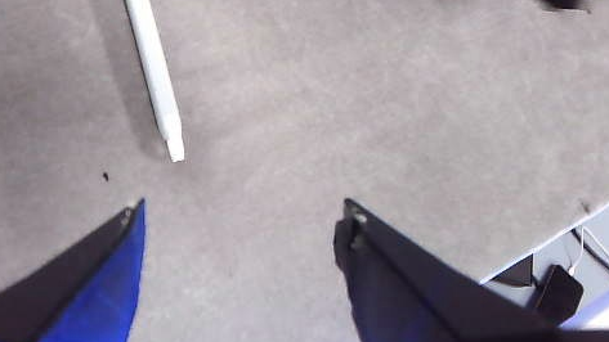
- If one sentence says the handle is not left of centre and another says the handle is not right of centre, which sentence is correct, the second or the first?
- The second
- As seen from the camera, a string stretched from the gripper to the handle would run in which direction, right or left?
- Left
